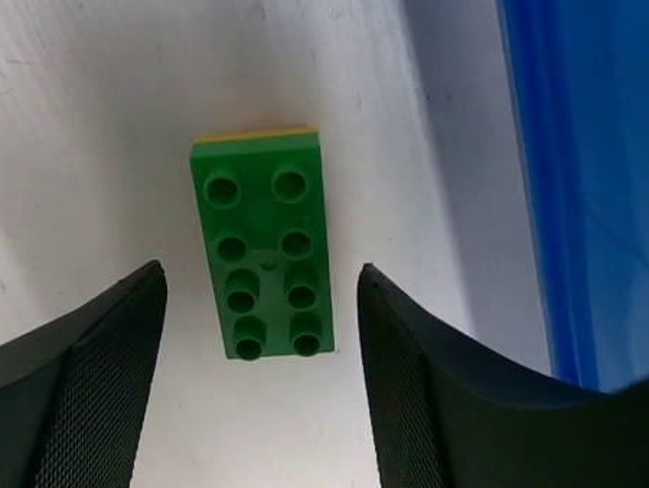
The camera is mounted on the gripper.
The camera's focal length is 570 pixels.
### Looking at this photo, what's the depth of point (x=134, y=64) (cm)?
14.6

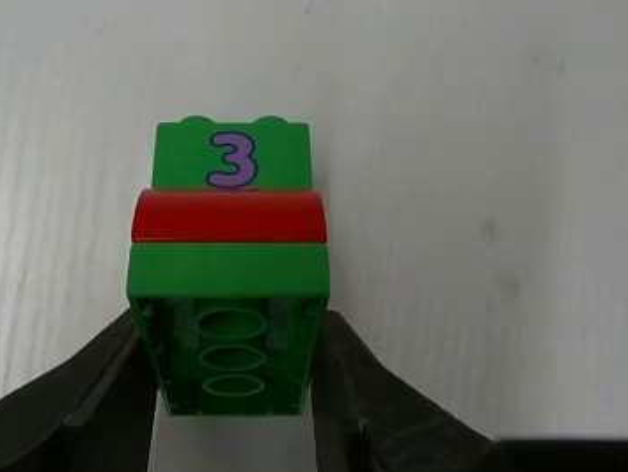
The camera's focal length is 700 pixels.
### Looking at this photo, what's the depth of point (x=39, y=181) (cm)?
16.5

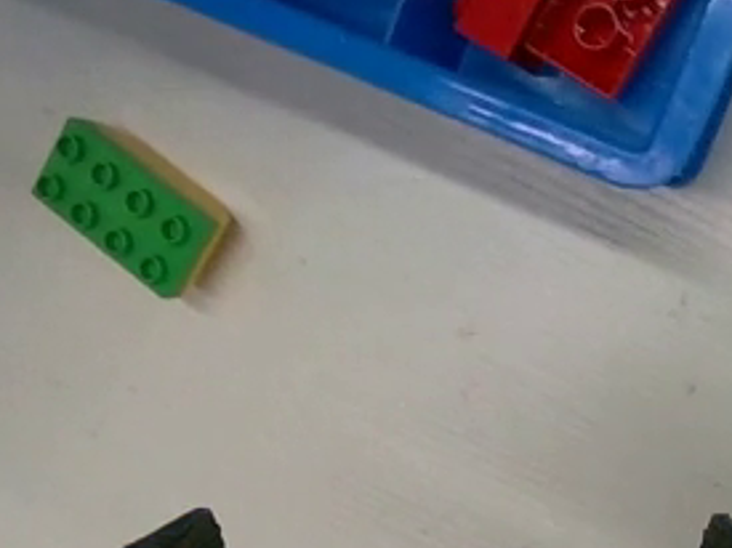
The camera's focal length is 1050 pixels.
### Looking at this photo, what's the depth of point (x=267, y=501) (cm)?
39.0

